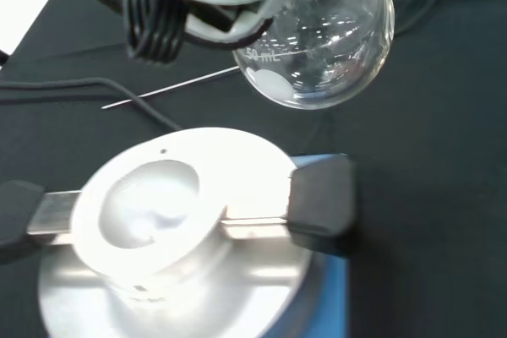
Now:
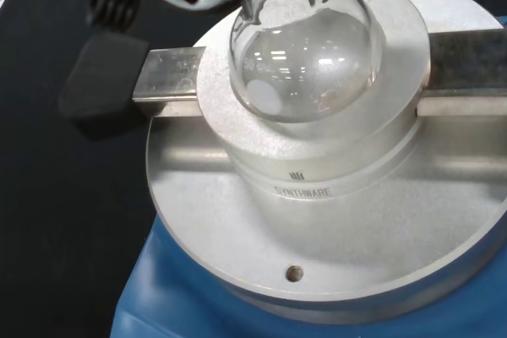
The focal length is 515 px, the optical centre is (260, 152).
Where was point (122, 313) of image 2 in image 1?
out of view
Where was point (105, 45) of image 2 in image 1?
[8, 186]
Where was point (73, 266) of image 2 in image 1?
out of view
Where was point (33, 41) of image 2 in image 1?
out of view
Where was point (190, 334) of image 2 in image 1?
out of view
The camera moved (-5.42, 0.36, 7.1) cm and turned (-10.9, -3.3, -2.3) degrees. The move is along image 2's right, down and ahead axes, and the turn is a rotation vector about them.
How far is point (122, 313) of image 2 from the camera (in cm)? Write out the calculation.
Match in image 1: out of view, so can't triangulate
Depth ≈ 21.4 cm
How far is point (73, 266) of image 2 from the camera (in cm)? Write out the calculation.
Match in image 1: out of view, so can't triangulate
Depth ≈ 29.9 cm
